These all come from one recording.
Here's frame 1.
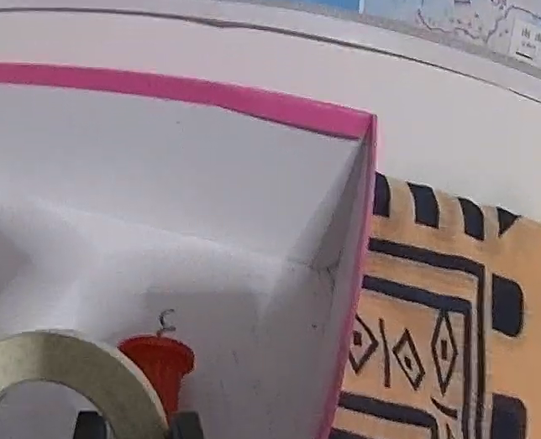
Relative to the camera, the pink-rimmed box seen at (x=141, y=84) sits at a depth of 26.5 cm.
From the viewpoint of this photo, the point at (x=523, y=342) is 26.2 cm away.
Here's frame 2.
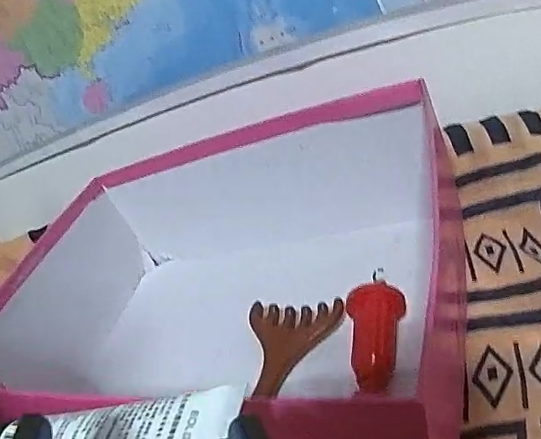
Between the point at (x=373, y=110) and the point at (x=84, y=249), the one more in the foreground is the point at (x=373, y=110).
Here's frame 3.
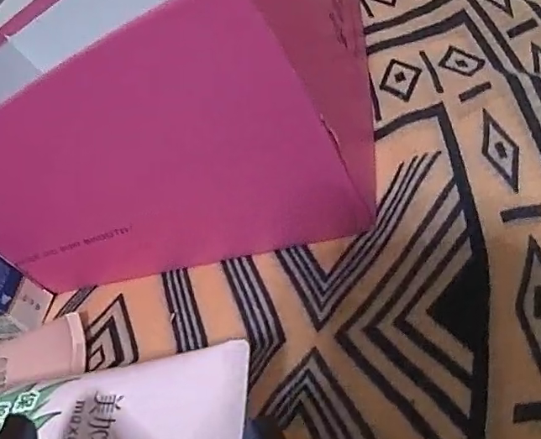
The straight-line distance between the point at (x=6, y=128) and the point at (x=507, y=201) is 17.9 cm.
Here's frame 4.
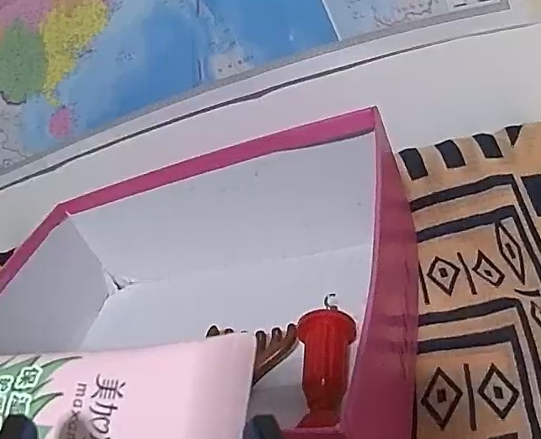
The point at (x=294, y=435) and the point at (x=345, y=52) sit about 30.0 cm from each other.
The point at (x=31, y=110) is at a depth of 47.0 cm.
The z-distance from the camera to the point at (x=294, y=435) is 14.8 cm.
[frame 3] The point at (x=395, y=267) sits 17.2 cm from the camera.
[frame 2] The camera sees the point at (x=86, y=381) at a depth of 37.5 cm.
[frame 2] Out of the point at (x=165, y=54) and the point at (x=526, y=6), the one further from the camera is the point at (x=165, y=54).
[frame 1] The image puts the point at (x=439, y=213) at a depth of 28.5 cm.
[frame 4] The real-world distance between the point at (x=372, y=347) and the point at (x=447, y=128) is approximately 25.7 cm.
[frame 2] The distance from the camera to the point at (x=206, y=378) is 32.7 cm.
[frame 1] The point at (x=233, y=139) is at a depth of 27.1 cm.
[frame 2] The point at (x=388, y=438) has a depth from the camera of 14.9 cm.
